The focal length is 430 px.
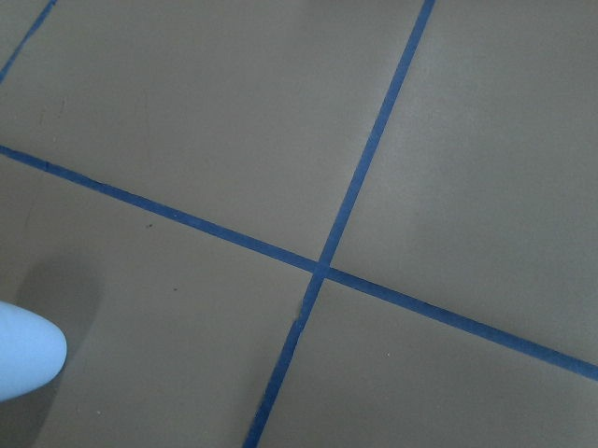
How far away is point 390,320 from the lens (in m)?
0.337

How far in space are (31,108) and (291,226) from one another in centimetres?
30.4

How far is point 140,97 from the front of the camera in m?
0.431

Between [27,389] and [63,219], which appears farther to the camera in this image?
[63,219]

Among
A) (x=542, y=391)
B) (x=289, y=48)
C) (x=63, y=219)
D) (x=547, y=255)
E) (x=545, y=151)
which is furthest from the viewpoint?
(x=289, y=48)

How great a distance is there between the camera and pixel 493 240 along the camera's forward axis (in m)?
0.347

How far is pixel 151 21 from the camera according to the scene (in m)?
0.460

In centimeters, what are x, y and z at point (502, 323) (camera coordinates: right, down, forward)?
(15.3, 7.6, 32.7)

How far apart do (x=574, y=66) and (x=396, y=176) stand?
191 millimetres

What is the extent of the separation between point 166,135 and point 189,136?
0.022 metres

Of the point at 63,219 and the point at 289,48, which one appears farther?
the point at 289,48

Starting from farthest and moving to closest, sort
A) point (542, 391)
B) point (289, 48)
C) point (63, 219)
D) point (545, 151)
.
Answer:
1. point (289, 48)
2. point (63, 219)
3. point (545, 151)
4. point (542, 391)

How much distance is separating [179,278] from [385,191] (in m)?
0.190

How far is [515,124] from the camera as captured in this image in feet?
1.231

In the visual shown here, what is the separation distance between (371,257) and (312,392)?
0.377 feet

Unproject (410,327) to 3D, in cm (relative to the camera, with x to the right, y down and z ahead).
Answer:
(8.5, 8.1, 33.4)

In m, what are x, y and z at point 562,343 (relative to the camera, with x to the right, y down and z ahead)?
(0.194, 0.090, 0.318)

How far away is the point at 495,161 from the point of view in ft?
1.205

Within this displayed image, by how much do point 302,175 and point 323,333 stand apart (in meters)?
0.138

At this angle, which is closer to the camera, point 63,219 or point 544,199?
point 544,199

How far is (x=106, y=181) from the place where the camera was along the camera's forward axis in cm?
40.6

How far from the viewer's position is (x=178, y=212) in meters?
0.387

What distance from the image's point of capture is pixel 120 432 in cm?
33.5
